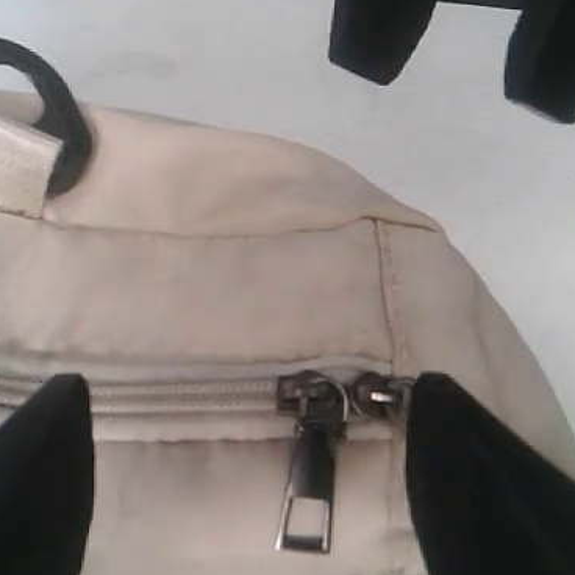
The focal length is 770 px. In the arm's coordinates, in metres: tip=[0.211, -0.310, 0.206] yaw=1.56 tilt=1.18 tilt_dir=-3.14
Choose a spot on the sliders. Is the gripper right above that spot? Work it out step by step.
Sliders: at (311, 396)
Spot straight below the gripper: (256, 542)
Gap right in the picture ≈ 0.012 m
Gap up in the picture ≈ 0.022 m
Picture right, in the arm's axes = (cos(yaw), sin(yaw)) = (cos(1.56), sin(1.56)) = (0.011, 1.000)
Picture up, in the arm's axes = (-sin(yaw), cos(yaw)) = (-1.000, 0.011)
Move = gap right × picture right + gap up × picture up = 0.012 × (0.011, 1.000) + 0.022 × (-1.000, 0.011) = (-0.022, 0.012) m
New position = tip + move = (0.211, -0.310) + (-0.022, 0.012) = (0.189, -0.298) m
Distance to move = √((-0.022)² + 0.012²) = 0.025 m
Lined up (within 0.02 m)? 0.025 ≥ 0.02, so no
